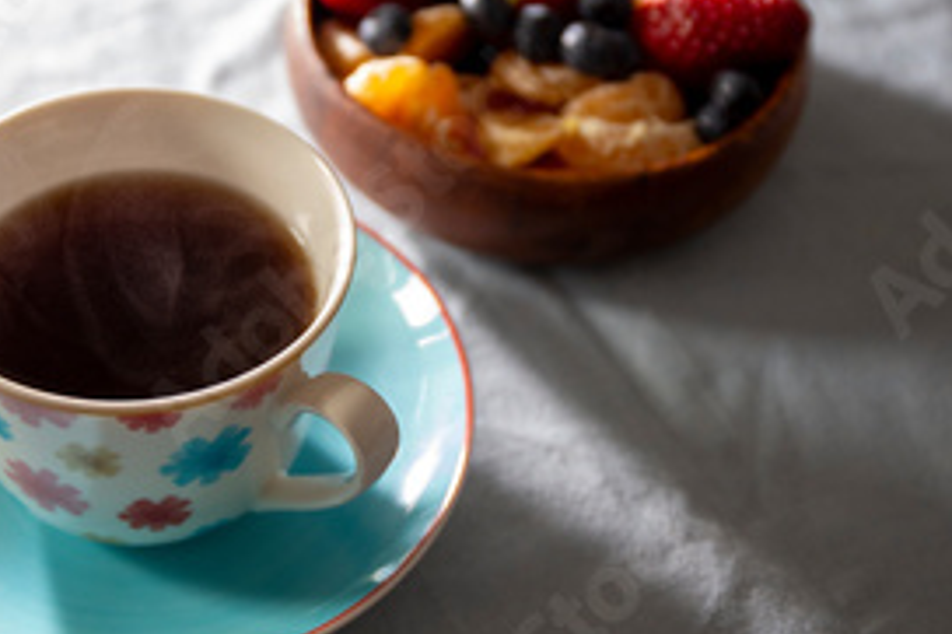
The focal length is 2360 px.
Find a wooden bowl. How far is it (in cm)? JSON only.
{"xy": [537, 190], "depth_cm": 56.0}
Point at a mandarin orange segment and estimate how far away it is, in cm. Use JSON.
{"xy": [624, 141], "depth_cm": 57.4}
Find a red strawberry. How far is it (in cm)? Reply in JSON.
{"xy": [715, 22], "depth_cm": 58.7}
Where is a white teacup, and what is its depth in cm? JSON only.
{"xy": [159, 432], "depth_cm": 46.4}
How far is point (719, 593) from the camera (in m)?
0.517
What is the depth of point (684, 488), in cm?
53.8
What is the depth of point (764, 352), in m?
0.570
